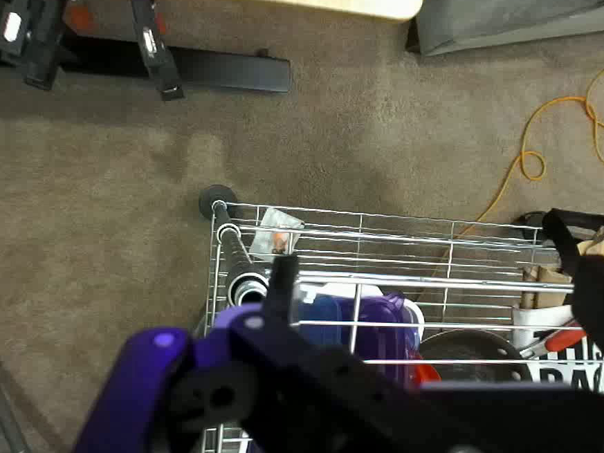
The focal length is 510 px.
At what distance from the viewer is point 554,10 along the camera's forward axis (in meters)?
1.028

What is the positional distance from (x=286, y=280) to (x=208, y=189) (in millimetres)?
1203

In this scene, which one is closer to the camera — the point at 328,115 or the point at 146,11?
the point at 146,11

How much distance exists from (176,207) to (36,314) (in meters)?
0.409

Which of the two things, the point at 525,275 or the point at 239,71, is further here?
the point at 239,71

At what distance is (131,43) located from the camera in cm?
120.7

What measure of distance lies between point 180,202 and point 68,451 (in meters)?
0.673

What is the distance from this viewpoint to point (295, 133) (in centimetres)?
136.3

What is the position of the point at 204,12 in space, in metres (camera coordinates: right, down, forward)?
(-0.238, -0.530, 1.282)

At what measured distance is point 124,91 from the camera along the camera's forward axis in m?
1.265

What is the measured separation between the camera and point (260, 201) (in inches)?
53.61

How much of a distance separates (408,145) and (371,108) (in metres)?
0.151

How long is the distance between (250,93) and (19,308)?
2.483 ft

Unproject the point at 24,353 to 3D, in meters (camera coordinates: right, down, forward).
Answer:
(-0.656, 0.303, 1.269)

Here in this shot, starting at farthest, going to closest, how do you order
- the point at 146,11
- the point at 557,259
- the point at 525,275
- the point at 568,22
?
the point at 568,22
the point at 557,259
the point at 525,275
the point at 146,11

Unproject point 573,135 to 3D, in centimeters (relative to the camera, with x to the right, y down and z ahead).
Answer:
(86.5, -29.2, 155.3)

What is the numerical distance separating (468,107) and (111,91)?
96.7 centimetres

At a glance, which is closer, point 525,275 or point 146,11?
point 146,11

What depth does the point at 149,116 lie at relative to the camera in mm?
1282

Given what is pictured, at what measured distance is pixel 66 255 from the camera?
1.274m

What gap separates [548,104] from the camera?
59.90 inches

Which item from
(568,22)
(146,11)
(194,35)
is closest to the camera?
(146,11)

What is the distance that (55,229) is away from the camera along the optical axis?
1264 mm
